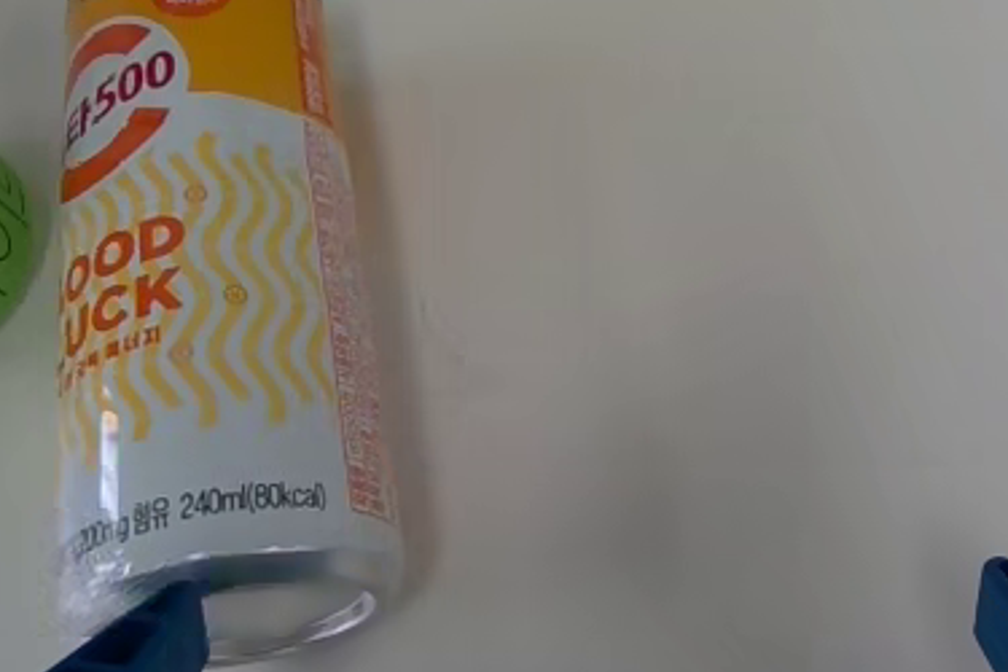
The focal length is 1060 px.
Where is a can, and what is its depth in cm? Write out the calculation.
Pixel: (219, 361)
Edge pixels: (59, 293), (362, 289)
Size in the image = sqrt((362 - 59)^2 + (293 - 289)^2) = 303 px
Physical size: about 5.0 cm
Depth = focal length * physical size / size in the image = 1060 * 5.0 / 303 = 17.5 cm
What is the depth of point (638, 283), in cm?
21.8
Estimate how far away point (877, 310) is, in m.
0.210
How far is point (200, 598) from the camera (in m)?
0.148
